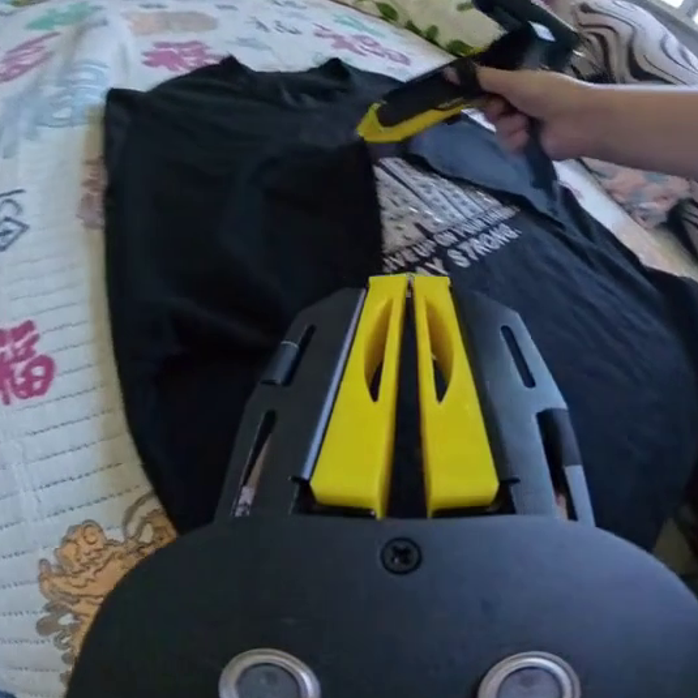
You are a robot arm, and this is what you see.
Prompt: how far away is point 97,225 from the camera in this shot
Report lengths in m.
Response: roughly 0.215 m

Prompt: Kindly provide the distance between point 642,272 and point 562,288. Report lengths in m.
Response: roughly 0.205 m

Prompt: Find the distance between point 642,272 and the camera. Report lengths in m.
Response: roughly 0.391 m

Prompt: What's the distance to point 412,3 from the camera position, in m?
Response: roughly 0.765 m

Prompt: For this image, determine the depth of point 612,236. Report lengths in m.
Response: roughly 0.417 m

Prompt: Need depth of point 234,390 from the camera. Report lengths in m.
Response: roughly 0.197 m

